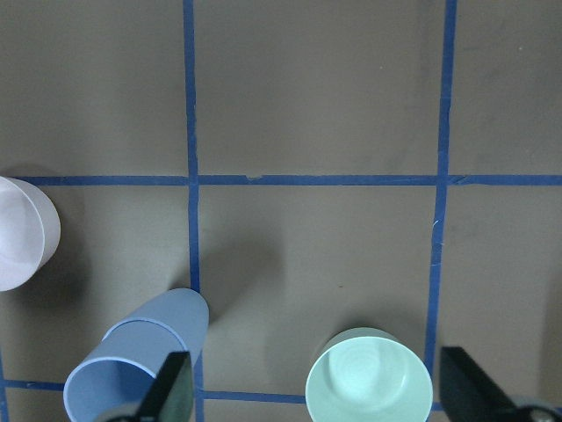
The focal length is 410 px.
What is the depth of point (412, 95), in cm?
38.0
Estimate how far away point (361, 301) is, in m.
0.42
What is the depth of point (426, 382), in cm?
38.0
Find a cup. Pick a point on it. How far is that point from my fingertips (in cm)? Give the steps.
Where the fingertips would meet: pixel (313, 361), depth ~ 16.0 cm
Cup: pixel (365, 377), depth ~ 42.8 cm
Forward = object depth - fingertip depth = 42.8 - 16.0 = 26.8 cm
Right of the fingertips ~ 7.3 cm
Down from the fingertips ~ 11.9 cm
Straight-line distance = sqrt(forward**2 + right**2 + down**2) = sqrt(26.8**2 + 7.3**2 + 11.9**2) = 30.2 cm
